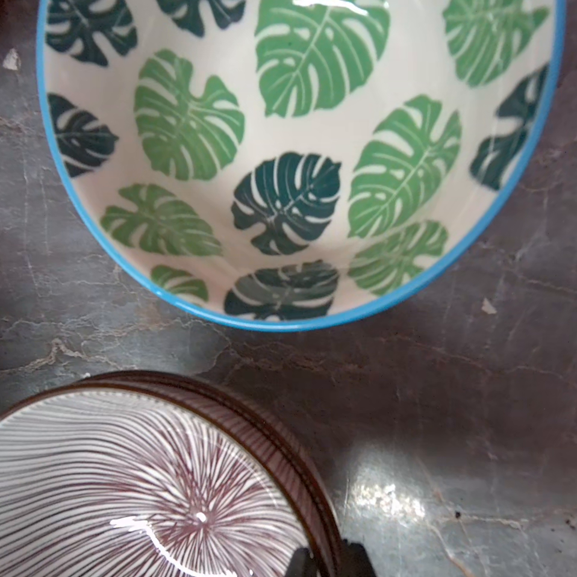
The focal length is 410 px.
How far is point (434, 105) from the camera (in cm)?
12.2
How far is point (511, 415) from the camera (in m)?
0.157
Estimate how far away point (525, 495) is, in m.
0.158
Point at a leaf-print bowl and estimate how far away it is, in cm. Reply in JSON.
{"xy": [292, 136], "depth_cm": 13.7}
